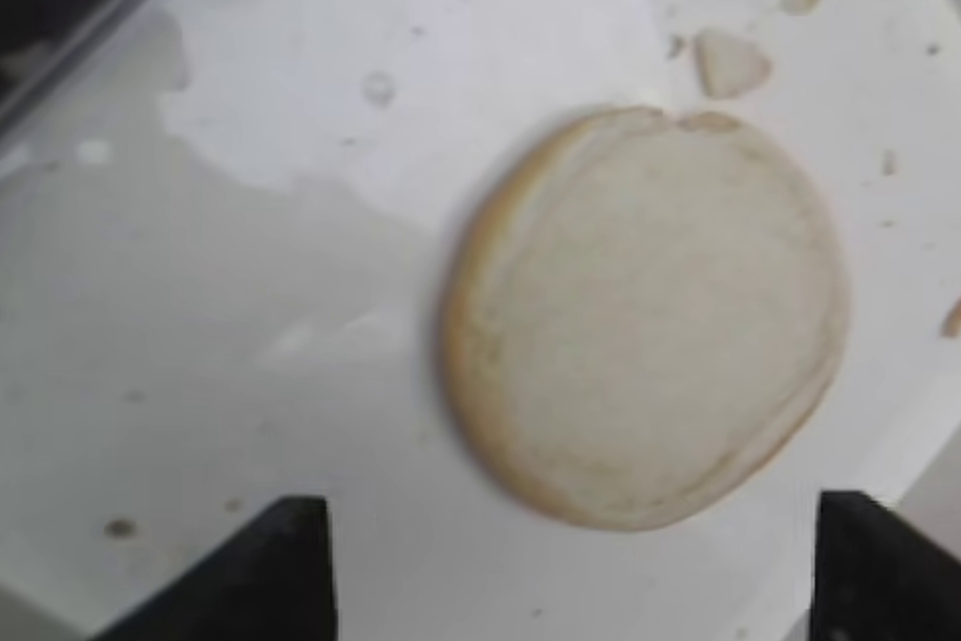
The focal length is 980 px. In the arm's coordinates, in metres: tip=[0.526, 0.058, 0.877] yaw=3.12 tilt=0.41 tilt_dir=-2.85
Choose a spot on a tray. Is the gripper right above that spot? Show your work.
Tray: at (181, 315)
Going straight down, the gripper lands at: (404, 376)
Gap right in the image ≈ -0.040 m
Gap up in the image ≈ 0.017 m
Image right, in the arm's axes = (cos(yaw), sin(yaw)) = (cos(3.12), sin(3.12)) = (-1.000, 0.022)
Image up, in the arm's axes = (-sin(yaw), cos(yaw)) = (-0.022, -1.000)
Move = gap right · image right + gap up · image up = -0.040 · (-1.000, 0.022) + 0.017 · (-0.022, -1.000) = (0.040, -0.018) m
Target = tip + move = (0.526, 0.058) + (0.040, -0.018) = (0.566, 0.040) m
Distance to move = √(0.040² + (-0.018)²) = 0.044 m
Lined up (within 0.02 m)? 0.044 ≥ 0.02, so no
